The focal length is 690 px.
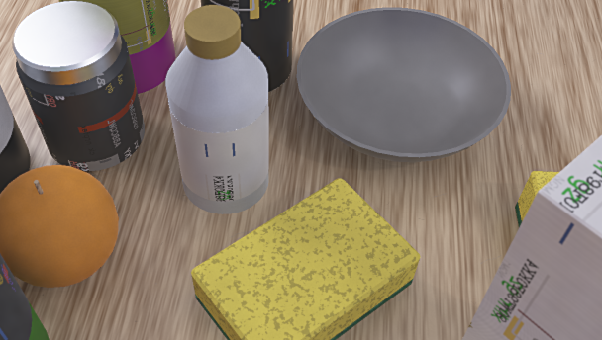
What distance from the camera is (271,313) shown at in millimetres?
379

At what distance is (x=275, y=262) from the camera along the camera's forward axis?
39.9 centimetres

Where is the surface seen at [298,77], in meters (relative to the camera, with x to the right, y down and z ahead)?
(-0.002, -0.065, 0.483)

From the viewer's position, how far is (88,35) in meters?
0.416

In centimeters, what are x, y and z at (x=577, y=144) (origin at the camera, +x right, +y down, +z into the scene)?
(19.9, -1.8, 50.5)

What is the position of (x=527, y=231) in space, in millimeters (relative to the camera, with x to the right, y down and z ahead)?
(81, 22, 251)

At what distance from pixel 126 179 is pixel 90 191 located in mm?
80

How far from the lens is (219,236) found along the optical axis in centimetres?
44.7

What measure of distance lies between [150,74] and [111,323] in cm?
19.7

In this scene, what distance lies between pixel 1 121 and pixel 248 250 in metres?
0.177

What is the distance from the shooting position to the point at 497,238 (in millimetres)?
453

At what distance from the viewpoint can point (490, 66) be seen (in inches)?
19.90

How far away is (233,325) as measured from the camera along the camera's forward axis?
1.231 ft

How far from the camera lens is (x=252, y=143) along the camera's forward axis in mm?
414

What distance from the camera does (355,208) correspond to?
0.425m

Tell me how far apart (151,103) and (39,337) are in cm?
20.5

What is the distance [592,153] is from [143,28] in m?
0.331
